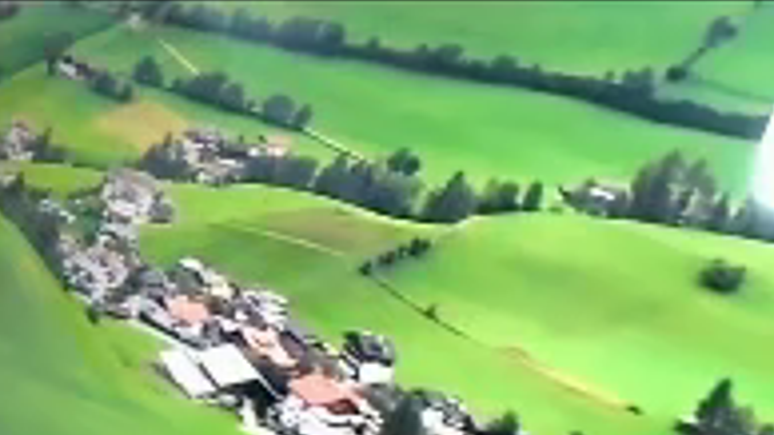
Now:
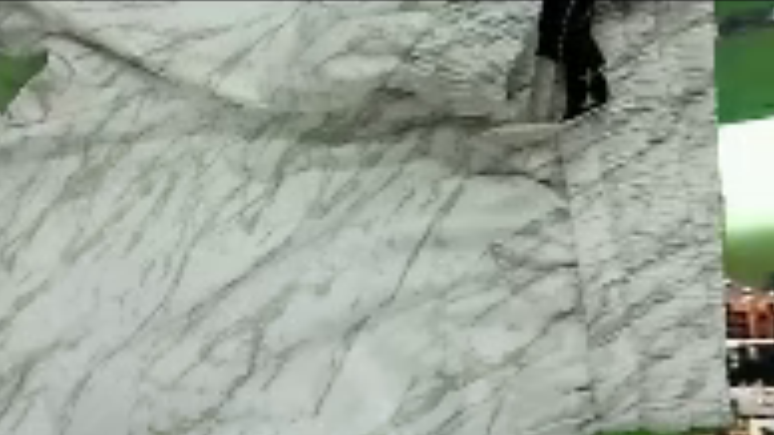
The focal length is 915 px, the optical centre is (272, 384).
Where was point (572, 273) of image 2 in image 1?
out of view
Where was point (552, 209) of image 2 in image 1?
out of view
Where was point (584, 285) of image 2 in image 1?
out of view
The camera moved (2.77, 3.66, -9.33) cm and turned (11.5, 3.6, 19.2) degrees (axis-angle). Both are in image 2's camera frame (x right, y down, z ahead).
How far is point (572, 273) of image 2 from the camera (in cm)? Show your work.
Match in image 1: out of view, so can't triangulate
Estimated depth ≈ 41.1 cm
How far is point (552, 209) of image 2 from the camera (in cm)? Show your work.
Match in image 1: out of view, so can't triangulate
Estimated depth ≈ 41.8 cm
